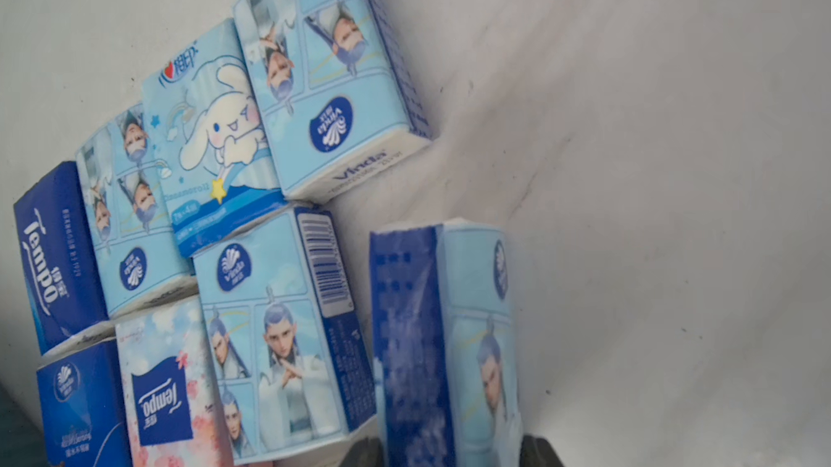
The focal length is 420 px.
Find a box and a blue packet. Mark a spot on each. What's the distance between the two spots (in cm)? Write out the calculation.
Box: at (275, 290), depth ≈ 14.0 cm
Blue packet: at (208, 144), depth ≈ 15.3 cm
Gap in the image plane ≈ 5.7 cm
Depth gap = 15.3 − 14.0 = 1.3 cm
Straight-line distance = √(gap in the image plane² + depth gap²) = √(5.7² + 1.3²) = 5.8 cm
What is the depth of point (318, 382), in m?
0.134
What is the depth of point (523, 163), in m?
0.138
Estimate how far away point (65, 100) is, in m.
0.239
